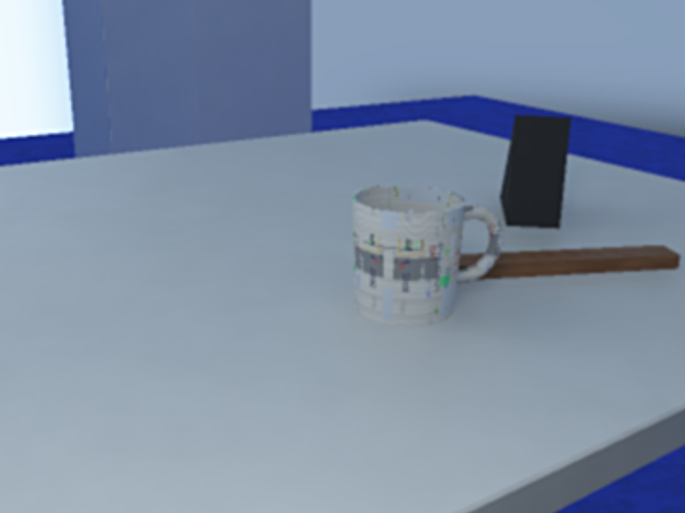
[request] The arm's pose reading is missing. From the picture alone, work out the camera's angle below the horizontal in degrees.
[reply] 18°
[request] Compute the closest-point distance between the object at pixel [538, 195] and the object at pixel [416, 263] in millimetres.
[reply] 194 mm
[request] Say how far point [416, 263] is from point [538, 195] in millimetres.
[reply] 290 mm
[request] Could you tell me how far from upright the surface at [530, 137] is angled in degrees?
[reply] 0°
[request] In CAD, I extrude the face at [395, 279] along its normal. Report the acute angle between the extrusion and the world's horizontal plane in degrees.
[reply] 3°
